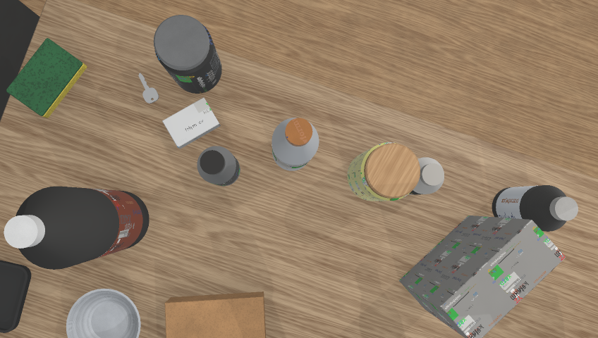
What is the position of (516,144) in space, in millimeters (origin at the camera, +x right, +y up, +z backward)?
(664, 74, -1624)

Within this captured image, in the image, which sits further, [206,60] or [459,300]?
[206,60]

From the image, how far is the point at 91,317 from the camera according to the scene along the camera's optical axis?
780 mm

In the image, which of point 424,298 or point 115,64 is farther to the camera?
point 115,64

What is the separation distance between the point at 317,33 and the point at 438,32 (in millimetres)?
371

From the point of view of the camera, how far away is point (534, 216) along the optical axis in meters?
0.70

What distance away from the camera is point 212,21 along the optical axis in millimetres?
1604

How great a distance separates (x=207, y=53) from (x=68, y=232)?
281mm

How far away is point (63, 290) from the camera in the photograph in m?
0.79

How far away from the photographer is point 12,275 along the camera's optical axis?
780mm

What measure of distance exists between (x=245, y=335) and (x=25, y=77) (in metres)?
0.49

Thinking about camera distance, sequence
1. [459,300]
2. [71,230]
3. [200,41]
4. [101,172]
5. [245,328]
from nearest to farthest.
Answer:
[71,230], [459,300], [200,41], [245,328], [101,172]

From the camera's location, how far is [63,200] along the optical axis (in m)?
0.55

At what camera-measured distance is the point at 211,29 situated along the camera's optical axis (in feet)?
5.26

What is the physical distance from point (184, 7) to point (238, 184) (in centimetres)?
97.9

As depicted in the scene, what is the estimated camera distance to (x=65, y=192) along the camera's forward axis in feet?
1.83

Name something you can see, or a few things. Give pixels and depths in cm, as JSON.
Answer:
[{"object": "bottle", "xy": [536, 205], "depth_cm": 70.1}, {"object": "jar", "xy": [383, 172], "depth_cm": 66.3}]

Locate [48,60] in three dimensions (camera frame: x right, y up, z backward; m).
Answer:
(-0.367, 0.160, -0.780)
